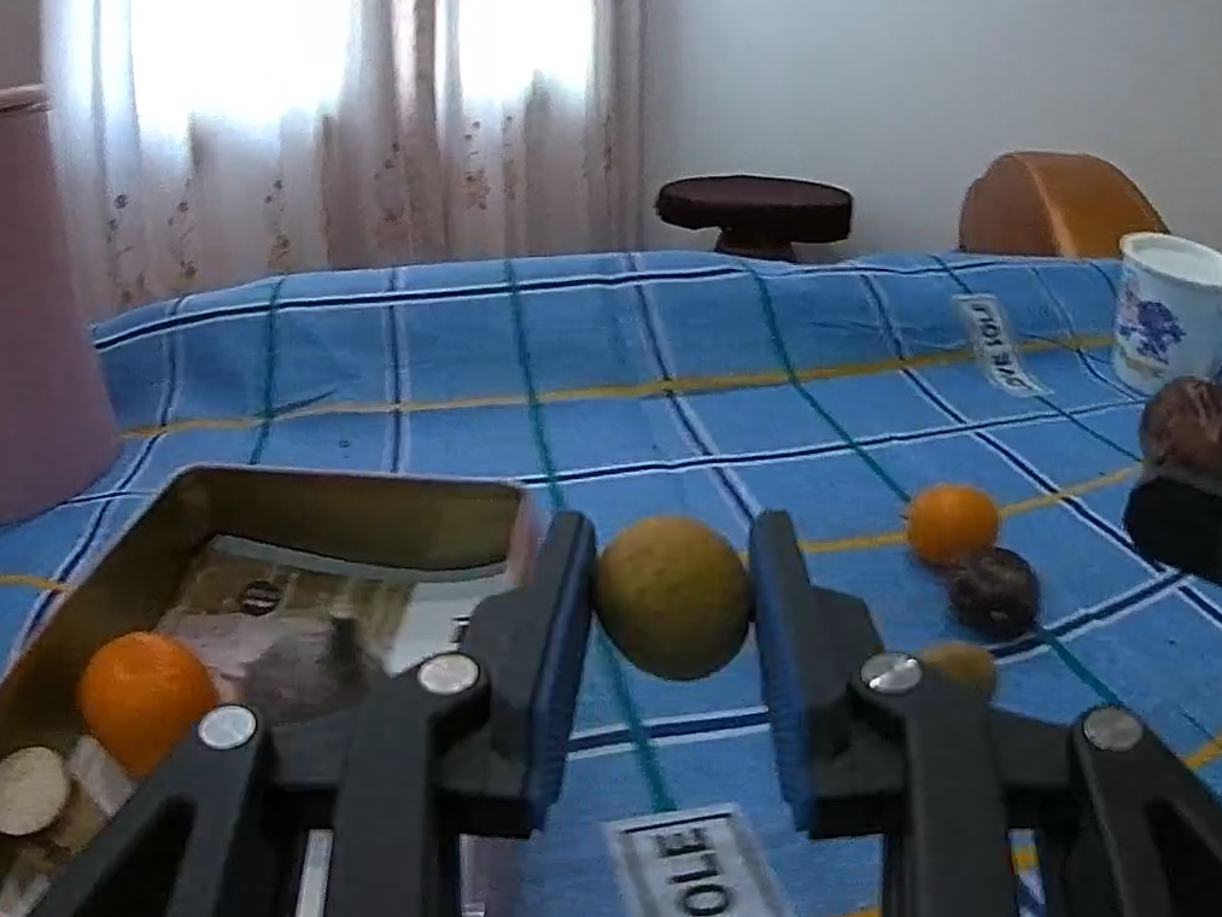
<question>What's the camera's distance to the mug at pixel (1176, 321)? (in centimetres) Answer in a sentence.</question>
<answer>The mug at pixel (1176, 321) has a depth from the camera of 41 centimeters.</answer>
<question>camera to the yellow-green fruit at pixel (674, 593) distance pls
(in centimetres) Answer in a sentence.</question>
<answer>The distance between the lens and the yellow-green fruit at pixel (674, 593) is 11 centimeters.</answer>
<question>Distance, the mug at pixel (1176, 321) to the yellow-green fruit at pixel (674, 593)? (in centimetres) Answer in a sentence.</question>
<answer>As the crow flies, the mug at pixel (1176, 321) to the yellow-green fruit at pixel (674, 593) is 46 centimeters.</answer>
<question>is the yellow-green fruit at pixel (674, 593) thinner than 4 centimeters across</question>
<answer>Yep.</answer>
